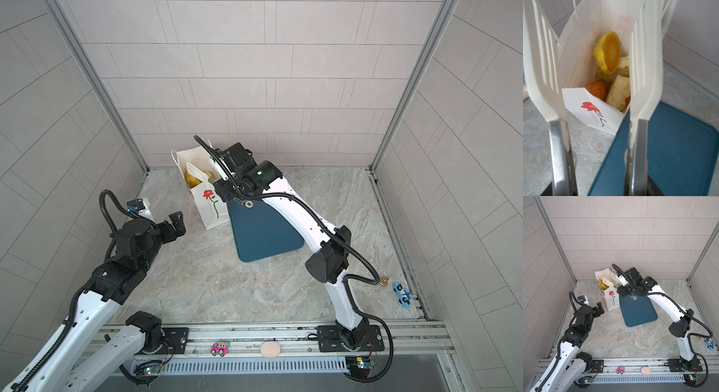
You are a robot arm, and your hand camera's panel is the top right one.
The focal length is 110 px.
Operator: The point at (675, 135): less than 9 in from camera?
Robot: no
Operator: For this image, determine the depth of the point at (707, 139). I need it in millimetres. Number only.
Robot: 381
